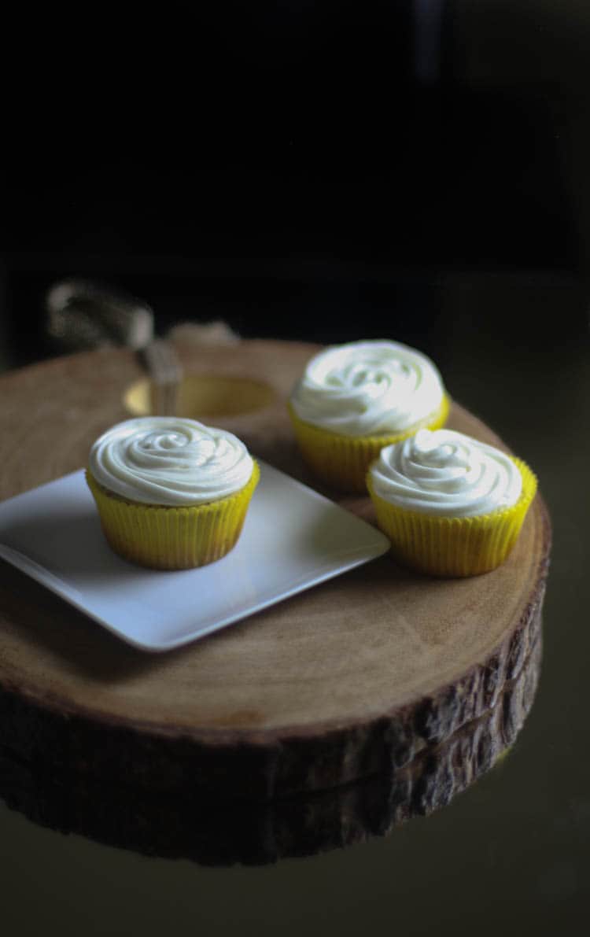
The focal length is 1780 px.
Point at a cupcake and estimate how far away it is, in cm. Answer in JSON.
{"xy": [171, 491], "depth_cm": 73.0}
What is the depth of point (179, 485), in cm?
73.1
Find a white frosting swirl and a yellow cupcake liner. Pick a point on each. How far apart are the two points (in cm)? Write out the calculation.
White frosting swirl: at (170, 461), depth ≈ 73.9 cm
Yellow cupcake liner: at (172, 528), depth ≈ 73.4 cm
Difference across the image ≈ 2.7 cm
Depth difference = 73.9 - 73.4 = 0.5 cm
Total distance = √(difference across the image² + depth difference²) = √(2.7² + 0.5²) = 2.7 cm
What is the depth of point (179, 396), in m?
0.934
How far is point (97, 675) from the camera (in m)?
0.692
